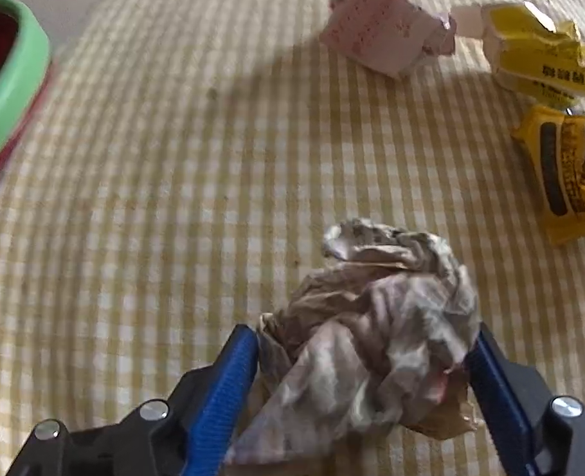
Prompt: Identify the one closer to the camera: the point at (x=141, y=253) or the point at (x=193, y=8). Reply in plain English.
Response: Between the point at (x=141, y=253) and the point at (x=193, y=8), the one that comes first in depth is the point at (x=141, y=253).

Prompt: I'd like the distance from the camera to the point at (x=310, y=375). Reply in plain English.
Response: The z-distance from the camera to the point at (x=310, y=375) is 97 mm.

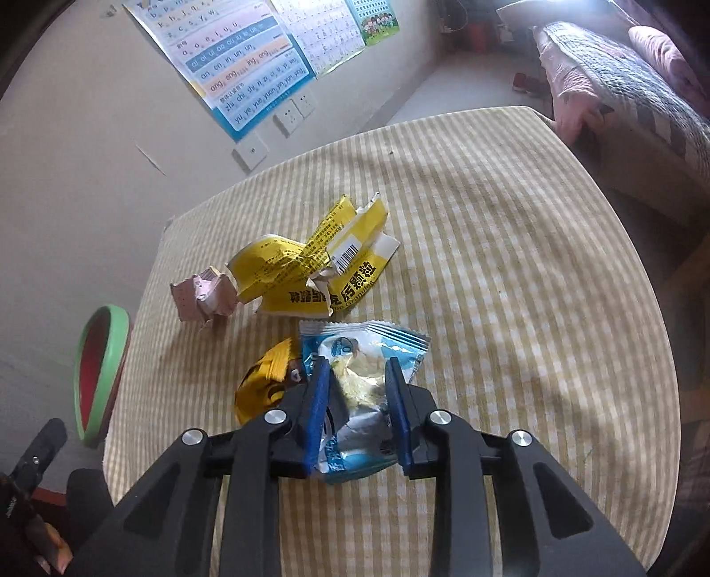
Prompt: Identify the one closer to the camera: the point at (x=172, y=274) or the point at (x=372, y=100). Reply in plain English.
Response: Between the point at (x=172, y=274) and the point at (x=372, y=100), the one that comes first in depth is the point at (x=172, y=274).

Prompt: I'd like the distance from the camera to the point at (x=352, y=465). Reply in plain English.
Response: The z-distance from the camera to the point at (x=352, y=465) is 94 mm.

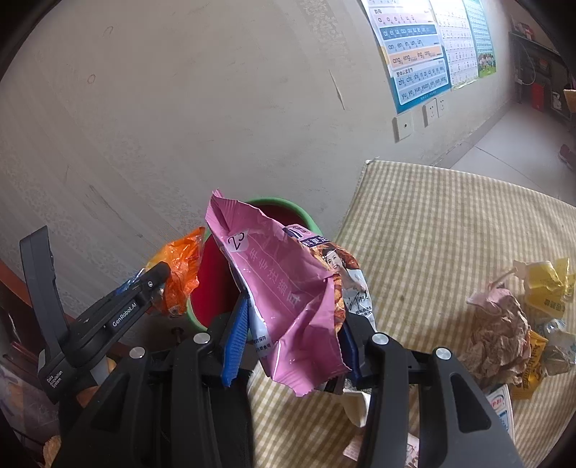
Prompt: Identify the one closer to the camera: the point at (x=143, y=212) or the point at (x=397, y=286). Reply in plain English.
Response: Between the point at (x=143, y=212) and the point at (x=397, y=286), the one that comes first in depth is the point at (x=397, y=286).

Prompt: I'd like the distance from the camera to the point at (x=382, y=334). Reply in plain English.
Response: The z-distance from the camera to the point at (x=382, y=334) is 78 mm.

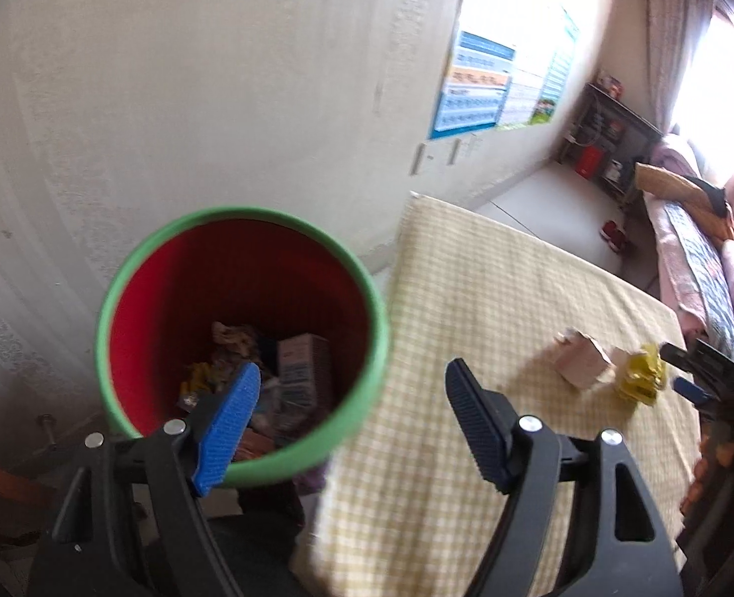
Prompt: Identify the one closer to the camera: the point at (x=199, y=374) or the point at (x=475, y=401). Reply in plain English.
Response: Between the point at (x=199, y=374) and the point at (x=475, y=401), the one that comes first in depth is the point at (x=475, y=401).

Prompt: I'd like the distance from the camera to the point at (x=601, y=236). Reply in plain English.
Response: The z-distance from the camera to the point at (x=601, y=236) is 1339 mm.

